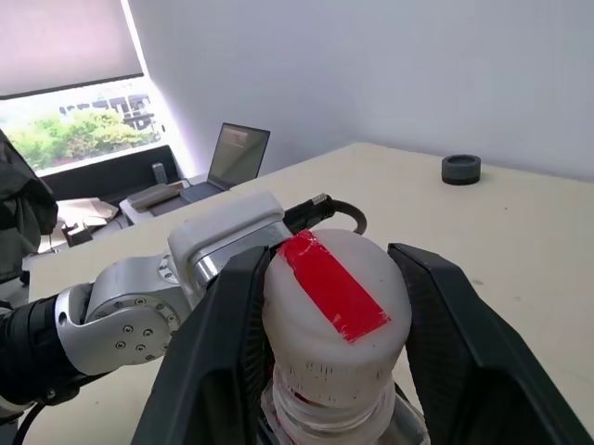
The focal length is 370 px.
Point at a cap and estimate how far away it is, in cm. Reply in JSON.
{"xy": [333, 296], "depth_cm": 8.0}
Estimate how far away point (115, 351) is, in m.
0.23
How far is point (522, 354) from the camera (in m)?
0.06
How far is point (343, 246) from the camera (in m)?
0.09
